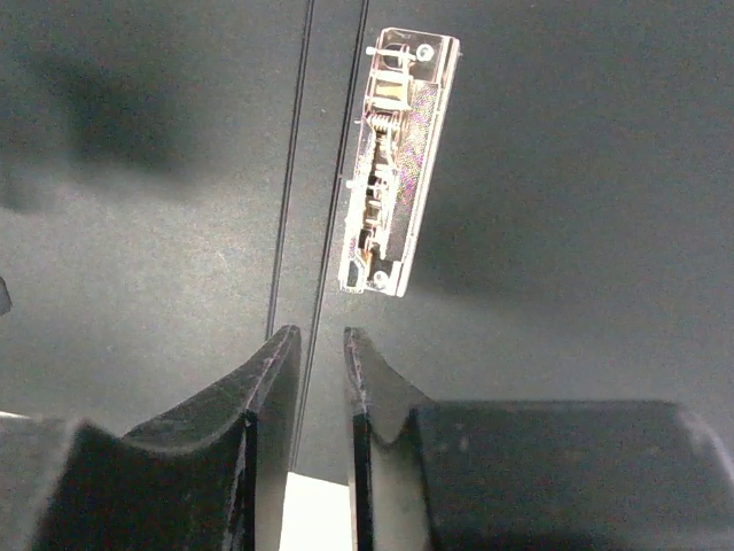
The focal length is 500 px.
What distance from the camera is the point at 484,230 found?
7.75 inches

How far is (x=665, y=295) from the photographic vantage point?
0.669 feet

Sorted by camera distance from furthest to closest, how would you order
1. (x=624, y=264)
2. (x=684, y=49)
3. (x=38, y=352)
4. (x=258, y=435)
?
(x=38, y=352)
(x=624, y=264)
(x=684, y=49)
(x=258, y=435)

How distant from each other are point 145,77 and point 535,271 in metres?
0.172

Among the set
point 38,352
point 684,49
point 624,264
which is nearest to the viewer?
point 684,49

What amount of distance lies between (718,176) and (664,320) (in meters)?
0.059

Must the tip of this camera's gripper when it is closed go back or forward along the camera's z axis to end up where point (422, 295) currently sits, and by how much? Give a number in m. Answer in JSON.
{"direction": "forward", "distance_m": 0.057}

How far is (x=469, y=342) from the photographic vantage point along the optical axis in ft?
0.693

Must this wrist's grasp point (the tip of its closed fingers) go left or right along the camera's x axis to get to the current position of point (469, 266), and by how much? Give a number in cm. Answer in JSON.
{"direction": "right", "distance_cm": 5.5}

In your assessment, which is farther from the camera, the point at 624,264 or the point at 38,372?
the point at 38,372

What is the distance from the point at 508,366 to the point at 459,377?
0.069 feet

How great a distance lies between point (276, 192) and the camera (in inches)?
7.91

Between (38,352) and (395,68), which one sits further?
(38,352)

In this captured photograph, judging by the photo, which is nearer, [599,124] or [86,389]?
[599,124]

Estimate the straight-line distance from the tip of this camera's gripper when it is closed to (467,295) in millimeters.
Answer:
79

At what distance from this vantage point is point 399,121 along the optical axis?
0.595ft

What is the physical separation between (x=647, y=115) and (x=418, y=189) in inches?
3.35

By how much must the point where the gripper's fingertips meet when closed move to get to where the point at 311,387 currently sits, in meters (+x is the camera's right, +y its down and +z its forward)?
(-0.012, 0.034, 0.081)

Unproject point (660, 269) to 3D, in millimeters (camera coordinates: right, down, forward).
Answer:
(115, -2, 200)

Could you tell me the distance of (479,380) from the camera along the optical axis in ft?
0.713

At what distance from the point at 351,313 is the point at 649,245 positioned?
0.120 m

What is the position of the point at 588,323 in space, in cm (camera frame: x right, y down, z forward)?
(9.0, 1.9, 20.8)

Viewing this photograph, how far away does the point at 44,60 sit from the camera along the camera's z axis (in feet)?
0.622

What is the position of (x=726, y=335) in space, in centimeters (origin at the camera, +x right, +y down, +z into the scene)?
(14.7, 2.5, 21.0)

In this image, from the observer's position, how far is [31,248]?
0.217 m

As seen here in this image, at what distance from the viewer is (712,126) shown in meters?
0.183

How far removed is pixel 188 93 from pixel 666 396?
9.31 inches
